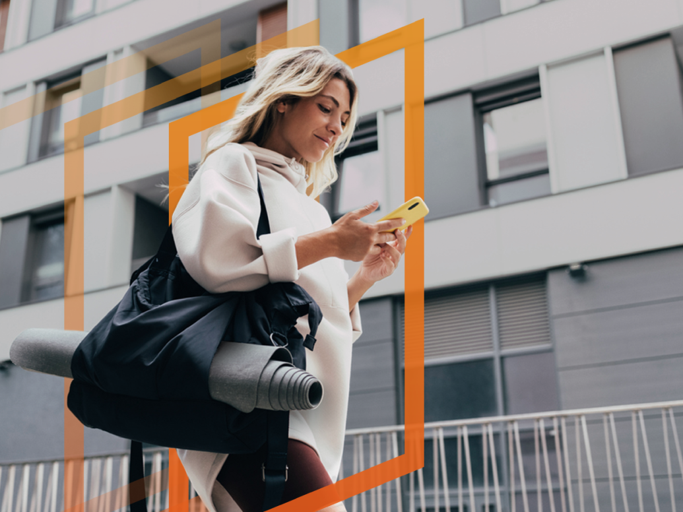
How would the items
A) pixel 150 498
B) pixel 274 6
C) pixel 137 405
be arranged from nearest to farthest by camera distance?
1. pixel 137 405
2. pixel 150 498
3. pixel 274 6

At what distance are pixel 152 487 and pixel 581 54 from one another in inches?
235

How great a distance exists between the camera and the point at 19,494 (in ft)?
21.5

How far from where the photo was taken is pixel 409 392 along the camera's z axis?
238 inches

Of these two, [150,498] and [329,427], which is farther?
[150,498]

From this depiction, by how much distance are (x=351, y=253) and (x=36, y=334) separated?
1.67 ft

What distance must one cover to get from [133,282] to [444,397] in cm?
602

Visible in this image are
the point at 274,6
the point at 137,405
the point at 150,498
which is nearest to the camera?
the point at 137,405

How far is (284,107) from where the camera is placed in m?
1.29

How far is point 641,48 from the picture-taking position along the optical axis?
699cm

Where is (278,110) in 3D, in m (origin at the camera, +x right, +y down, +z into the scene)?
(-0.12, -0.27, 1.30)

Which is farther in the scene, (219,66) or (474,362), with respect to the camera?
(219,66)

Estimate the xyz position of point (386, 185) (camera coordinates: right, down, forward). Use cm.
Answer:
(47, -76, 749)

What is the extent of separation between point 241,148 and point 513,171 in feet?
21.6

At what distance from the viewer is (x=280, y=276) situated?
98 cm

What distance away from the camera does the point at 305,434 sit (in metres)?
1.03

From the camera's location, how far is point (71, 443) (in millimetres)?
8333

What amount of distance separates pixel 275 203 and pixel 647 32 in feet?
22.4

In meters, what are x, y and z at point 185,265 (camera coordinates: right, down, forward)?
(-0.23, 0.01, 1.00)

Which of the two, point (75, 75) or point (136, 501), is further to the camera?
point (75, 75)

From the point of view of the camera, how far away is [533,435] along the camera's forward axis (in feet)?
20.2

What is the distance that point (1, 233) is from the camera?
10356 millimetres

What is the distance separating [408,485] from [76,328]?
5.03 m
